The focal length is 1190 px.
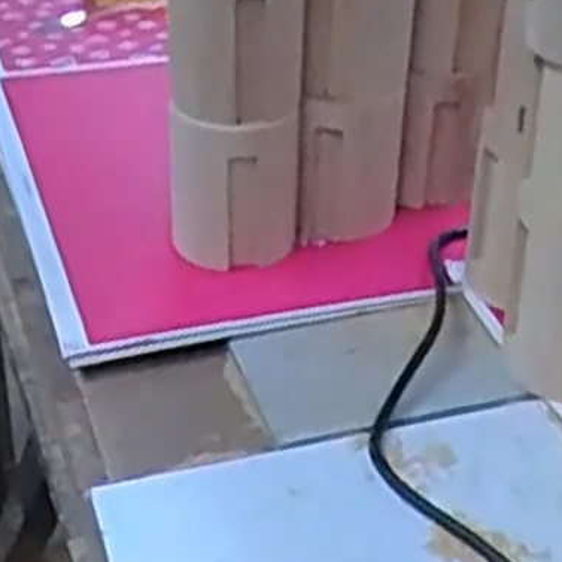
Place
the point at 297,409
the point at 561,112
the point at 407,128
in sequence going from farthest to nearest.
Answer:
the point at 407,128, the point at 297,409, the point at 561,112

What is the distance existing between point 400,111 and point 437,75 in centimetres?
3.7

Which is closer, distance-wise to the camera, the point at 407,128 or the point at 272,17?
the point at 272,17

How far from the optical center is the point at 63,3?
1.254 metres

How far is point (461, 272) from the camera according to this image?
2.506 feet

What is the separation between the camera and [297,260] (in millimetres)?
796

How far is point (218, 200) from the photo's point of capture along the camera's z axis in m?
0.744

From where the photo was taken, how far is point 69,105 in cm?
110.4

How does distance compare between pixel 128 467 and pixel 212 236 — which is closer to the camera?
pixel 128 467

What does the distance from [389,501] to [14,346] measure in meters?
0.303

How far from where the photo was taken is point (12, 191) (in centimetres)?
84.3

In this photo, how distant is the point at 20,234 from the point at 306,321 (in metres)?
0.232

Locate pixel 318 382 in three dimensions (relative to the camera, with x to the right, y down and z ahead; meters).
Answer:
(0.021, 0.057, 0.664)

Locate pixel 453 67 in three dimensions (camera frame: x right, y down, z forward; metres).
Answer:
(0.117, -0.144, 0.801)

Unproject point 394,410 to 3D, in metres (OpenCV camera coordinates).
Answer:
(0.062, 0.071, 0.644)

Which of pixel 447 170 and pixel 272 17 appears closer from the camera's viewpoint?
pixel 272 17

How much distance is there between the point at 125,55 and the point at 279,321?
1.613ft

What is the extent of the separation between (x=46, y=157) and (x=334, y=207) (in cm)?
40.2

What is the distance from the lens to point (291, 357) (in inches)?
27.41

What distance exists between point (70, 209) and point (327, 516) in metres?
0.598

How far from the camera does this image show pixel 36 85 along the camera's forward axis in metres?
1.089

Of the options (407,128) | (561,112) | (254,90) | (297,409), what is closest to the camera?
(561,112)

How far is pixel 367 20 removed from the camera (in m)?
0.751
